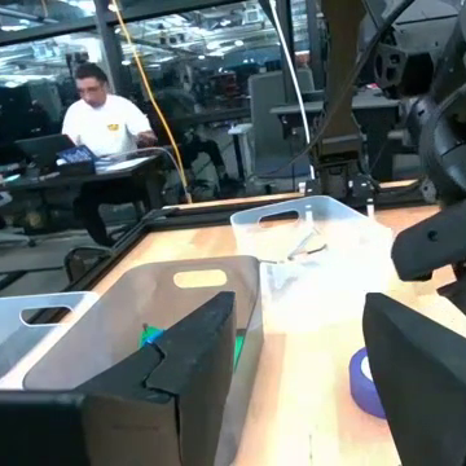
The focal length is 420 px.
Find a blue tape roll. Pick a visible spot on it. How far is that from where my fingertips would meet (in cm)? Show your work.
Where the fingertips would meet: pixel (299, 310), depth ≈ 11.0 cm
Blue tape roll: pixel (364, 390), depth ≈ 31.8 cm
Forward = object depth - fingertip depth = 31.8 - 11.0 = 20.8 cm
Right of the fingertips ≈ 6.9 cm
Down from the fingertips ≈ 9.8 cm
Straight-line distance = sqrt(forward^2 + right^2 + down^2) = sqrt(20.8^2 + 6.9^2 + 9.8^2) = 24.0 cm
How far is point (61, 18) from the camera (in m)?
3.458
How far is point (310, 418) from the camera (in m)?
0.323
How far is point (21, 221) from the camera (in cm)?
351.8
